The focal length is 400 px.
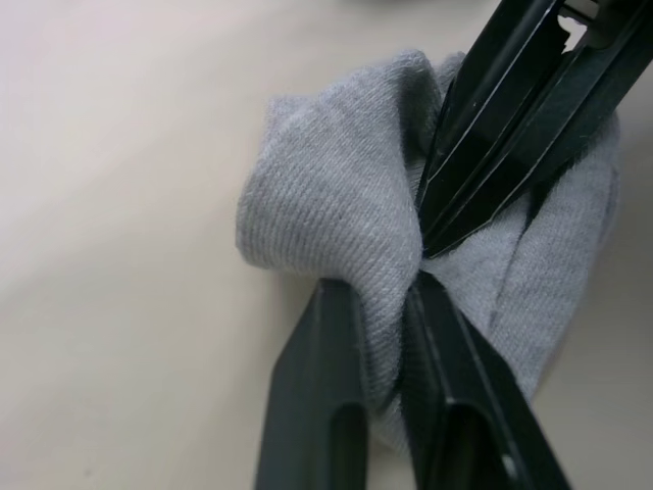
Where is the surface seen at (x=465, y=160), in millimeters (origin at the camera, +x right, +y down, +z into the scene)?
(35, -21, 102)

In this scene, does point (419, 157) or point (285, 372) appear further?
point (419, 157)

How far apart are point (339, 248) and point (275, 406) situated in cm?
3.0

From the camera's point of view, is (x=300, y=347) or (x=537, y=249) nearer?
(x=300, y=347)

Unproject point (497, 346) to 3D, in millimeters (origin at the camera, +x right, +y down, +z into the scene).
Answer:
(38, 23, 88)

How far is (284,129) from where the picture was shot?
0.09m

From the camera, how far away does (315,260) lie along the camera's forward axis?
0.08m

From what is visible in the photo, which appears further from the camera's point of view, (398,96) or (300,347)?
(398,96)

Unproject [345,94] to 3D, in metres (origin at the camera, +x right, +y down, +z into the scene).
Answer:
(0.004, -0.033, 0.089)

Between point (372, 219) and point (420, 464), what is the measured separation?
4.3 cm

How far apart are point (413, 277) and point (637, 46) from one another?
0.08 m

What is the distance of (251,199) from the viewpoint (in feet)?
0.26

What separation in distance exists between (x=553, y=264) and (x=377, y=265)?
0.154 feet

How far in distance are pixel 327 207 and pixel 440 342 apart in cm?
3.2

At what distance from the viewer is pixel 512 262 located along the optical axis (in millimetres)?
95

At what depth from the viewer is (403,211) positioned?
84mm

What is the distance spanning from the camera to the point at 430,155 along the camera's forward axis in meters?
0.11

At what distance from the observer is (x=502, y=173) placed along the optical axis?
0.330ft

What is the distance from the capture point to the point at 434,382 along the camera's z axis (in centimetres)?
6.2

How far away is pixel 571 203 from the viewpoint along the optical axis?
0.10 m
